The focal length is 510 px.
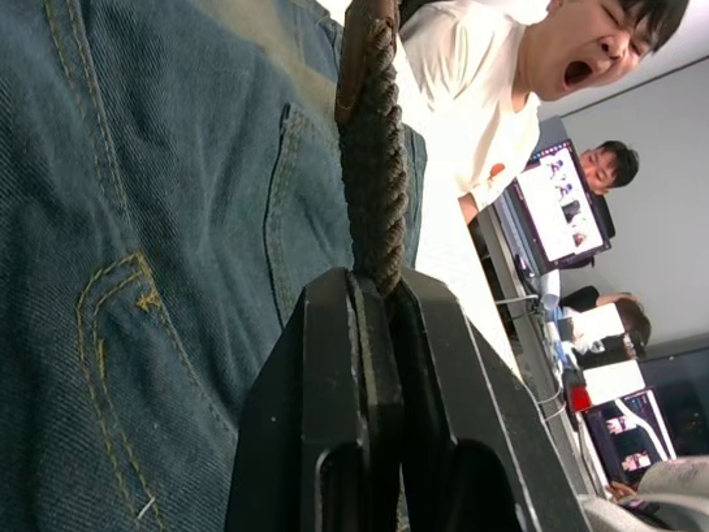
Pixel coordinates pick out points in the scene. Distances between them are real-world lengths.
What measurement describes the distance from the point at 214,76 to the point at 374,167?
0.15 metres

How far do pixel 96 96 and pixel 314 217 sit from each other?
0.411ft

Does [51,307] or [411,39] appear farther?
[411,39]

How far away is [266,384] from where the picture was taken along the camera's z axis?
6.6 cm

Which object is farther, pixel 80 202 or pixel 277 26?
pixel 277 26

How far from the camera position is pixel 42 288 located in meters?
0.13

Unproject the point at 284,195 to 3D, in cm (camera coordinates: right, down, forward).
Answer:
(-3.4, -3.4, 24.3)

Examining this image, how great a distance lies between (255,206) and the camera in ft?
0.74

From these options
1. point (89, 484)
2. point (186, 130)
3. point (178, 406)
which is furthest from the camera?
point (186, 130)

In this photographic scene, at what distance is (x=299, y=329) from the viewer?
2.82 inches

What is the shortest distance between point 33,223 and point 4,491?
6.4cm

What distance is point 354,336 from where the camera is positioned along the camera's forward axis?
0.229 feet

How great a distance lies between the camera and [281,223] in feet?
0.80

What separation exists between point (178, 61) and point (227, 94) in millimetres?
24

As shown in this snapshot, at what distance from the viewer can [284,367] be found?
0.222ft

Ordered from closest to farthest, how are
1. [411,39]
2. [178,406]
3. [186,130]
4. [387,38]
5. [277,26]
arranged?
[387,38]
[178,406]
[186,130]
[277,26]
[411,39]

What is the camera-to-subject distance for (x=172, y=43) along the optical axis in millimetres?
193

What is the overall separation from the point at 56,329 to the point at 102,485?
0.04 meters

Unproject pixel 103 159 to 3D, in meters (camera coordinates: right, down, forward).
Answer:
(-0.078, -0.033, 0.156)

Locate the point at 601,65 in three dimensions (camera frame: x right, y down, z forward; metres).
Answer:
(0.428, -0.348, 0.889)

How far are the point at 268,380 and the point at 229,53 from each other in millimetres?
191

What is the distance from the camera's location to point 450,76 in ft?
2.93
